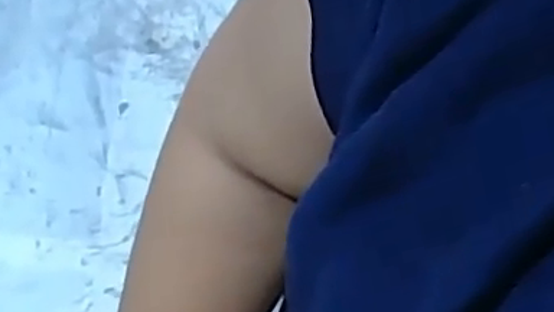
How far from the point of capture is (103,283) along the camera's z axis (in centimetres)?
67.3

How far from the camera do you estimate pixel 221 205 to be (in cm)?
45.7

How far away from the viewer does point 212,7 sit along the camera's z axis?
818 mm

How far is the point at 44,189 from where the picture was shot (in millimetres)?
709

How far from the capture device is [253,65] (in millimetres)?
449

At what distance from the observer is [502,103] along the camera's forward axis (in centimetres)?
25.0

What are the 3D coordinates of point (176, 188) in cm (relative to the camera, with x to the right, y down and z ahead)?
(-5.6, 1.8, 47.9)

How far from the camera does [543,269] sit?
24.3 cm

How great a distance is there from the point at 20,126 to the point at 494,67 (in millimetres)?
566

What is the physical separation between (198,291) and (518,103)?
26.7 centimetres

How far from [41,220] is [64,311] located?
0.268 ft

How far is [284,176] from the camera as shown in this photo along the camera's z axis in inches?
17.45

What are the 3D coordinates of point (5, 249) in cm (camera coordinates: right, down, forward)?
(-21.7, 7.4, 67.8)

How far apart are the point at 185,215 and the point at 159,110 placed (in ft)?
0.972

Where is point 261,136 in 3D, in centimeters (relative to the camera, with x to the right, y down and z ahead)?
(-0.8, -1.0, 44.4)

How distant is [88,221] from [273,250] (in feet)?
0.901

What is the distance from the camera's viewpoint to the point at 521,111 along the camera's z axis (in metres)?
0.245
